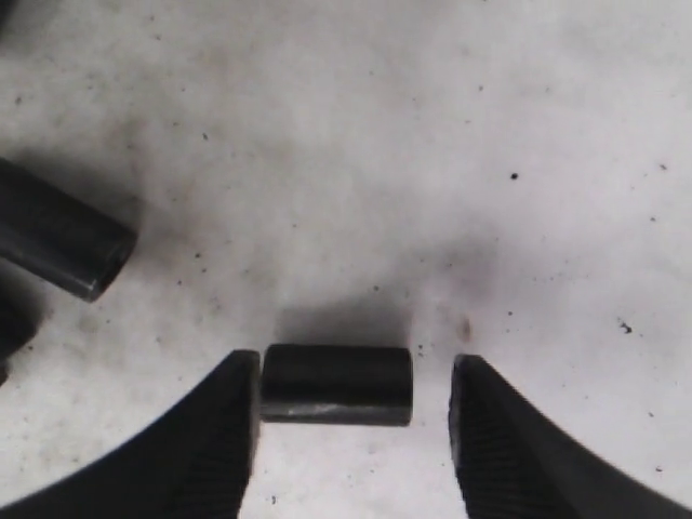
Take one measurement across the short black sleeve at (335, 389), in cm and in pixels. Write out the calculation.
Physical span: about 1.7 cm
Edge pixels: (334, 423), (337, 345)
Span in the image = sqrt((337 - 334)^2 + (423 - 345)^2) = 78 px
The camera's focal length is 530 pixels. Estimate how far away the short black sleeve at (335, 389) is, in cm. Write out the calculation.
Depth = focal length * physical span / span in the image = 530 * 1.7 / 78 = 11.6 cm
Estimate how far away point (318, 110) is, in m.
0.11
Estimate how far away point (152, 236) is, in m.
0.12
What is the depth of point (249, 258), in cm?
12.6
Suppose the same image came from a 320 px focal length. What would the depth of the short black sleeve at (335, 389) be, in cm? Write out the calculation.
Depth = focal length * physical span / span in the image = 320 * 1.7 / 78 = 7.0 cm
